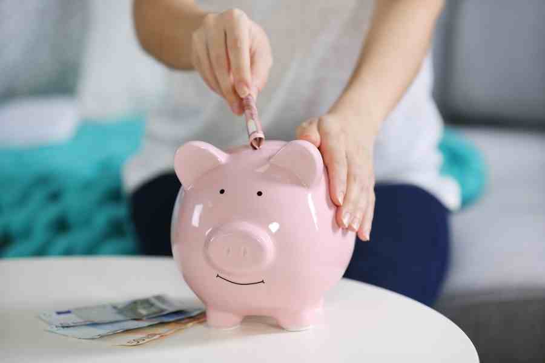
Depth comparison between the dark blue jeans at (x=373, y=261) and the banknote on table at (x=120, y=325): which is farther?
The dark blue jeans.
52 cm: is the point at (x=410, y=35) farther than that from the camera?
Yes.
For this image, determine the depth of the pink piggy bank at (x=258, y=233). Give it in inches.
Approx. 35.9 in.
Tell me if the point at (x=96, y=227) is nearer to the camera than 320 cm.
Yes.
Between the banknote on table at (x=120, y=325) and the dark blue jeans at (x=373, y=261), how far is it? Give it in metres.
Approx. 0.335 m.
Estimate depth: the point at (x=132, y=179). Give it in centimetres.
Approx. 147.2 cm.
